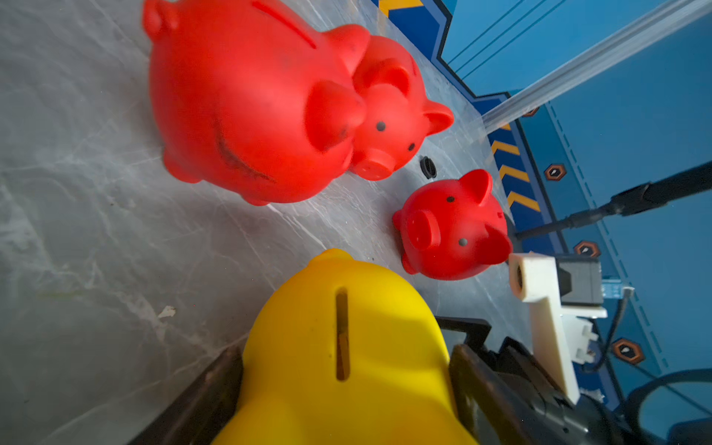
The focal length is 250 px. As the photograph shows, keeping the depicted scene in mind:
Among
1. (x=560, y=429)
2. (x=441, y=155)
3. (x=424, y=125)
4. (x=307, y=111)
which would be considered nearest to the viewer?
(x=307, y=111)

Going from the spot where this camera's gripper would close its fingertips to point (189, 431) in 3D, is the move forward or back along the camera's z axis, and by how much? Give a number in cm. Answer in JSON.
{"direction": "back", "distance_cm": 3.2}

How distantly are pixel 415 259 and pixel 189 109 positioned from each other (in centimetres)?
21.9

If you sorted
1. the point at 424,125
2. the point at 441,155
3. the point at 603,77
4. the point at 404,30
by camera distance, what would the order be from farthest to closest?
1. the point at 603,77
2. the point at 404,30
3. the point at 441,155
4. the point at 424,125

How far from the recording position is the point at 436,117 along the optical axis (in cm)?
20.7

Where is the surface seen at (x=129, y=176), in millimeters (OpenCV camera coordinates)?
(-127, -23, 145)

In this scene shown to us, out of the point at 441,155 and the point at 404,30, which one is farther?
the point at 404,30

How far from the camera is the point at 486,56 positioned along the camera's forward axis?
2.001ft

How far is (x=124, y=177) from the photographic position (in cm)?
14.3

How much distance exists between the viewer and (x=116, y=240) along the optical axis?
0.133 meters

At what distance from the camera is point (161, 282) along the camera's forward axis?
0.140 meters

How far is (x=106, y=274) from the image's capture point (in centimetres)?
12.7

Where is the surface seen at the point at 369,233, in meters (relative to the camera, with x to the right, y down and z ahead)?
(0.022, 0.014, 0.265)

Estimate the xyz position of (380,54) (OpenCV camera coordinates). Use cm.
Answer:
(2.4, -11.5, 18.6)

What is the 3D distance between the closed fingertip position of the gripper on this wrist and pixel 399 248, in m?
0.207

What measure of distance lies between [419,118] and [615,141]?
684mm

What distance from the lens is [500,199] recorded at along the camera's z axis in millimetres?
622

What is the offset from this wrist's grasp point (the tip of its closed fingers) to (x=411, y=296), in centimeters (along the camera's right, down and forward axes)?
(2.4, -2.3, -0.1)

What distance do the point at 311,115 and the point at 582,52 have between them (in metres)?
0.849

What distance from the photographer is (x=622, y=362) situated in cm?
51.1

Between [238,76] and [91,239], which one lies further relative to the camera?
[91,239]

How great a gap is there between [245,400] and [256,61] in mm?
118

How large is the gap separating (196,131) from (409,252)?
0.213m

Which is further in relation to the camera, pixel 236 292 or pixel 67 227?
pixel 236 292

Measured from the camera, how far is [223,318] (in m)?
0.155

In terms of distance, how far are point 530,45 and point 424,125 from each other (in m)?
0.618

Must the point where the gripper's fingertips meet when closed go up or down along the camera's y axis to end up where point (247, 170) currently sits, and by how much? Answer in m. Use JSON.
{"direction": "up", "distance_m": 0.073}
